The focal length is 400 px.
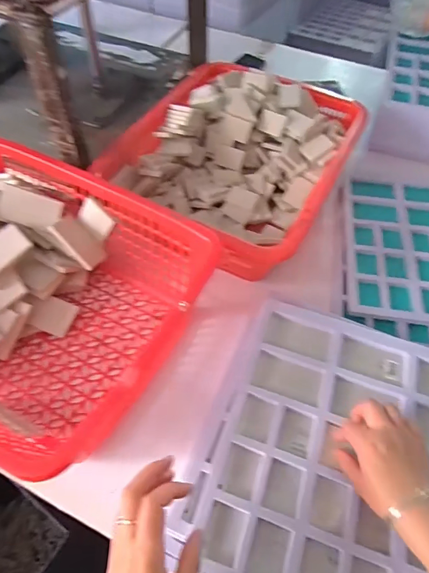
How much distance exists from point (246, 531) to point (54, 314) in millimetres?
409

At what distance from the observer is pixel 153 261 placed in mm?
637

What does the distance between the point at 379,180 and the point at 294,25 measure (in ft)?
3.367

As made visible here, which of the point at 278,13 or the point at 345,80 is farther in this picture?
the point at 278,13

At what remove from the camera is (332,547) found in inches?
16.79

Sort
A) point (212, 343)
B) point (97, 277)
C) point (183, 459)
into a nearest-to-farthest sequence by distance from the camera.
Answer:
point (183, 459) → point (212, 343) → point (97, 277)

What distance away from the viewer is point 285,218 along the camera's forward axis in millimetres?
753

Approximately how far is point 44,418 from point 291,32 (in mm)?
1631

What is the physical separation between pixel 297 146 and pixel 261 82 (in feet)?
0.492

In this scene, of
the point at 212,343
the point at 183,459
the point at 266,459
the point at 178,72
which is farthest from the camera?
the point at 178,72

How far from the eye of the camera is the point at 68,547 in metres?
0.634

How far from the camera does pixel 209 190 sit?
74.5 centimetres

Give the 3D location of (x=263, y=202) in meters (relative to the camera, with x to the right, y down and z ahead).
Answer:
(0.090, -0.155, 0.746)

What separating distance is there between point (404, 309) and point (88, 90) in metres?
0.743

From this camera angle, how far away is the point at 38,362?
0.606 meters

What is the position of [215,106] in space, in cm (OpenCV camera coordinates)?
(0.2, -34.2, 76.8)

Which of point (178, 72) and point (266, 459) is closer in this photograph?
point (266, 459)

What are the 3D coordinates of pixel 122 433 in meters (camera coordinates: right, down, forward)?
(-0.124, 0.198, 0.544)

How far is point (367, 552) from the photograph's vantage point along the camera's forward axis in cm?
42.4

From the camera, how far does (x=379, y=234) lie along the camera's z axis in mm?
729

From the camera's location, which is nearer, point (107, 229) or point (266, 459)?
point (266, 459)

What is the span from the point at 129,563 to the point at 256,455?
0.191 meters

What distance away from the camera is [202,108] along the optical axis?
764 mm
